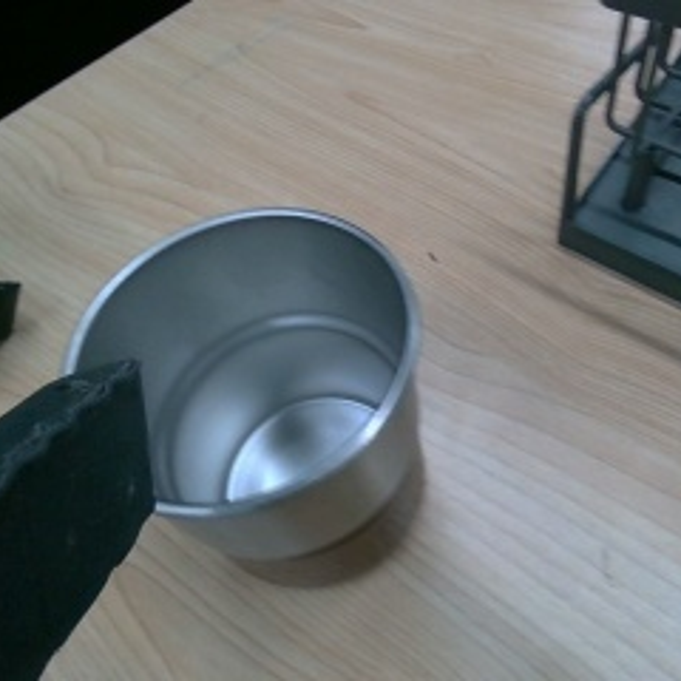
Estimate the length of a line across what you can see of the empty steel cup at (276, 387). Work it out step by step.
True size ≈ 8.5 cm
Opposite edges: (178, 233), (363, 522)
Apparent size = √((363 − 178)² + (522 − 233)²) = 343 px
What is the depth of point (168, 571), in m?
0.190
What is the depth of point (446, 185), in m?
0.273
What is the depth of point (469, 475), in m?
0.196
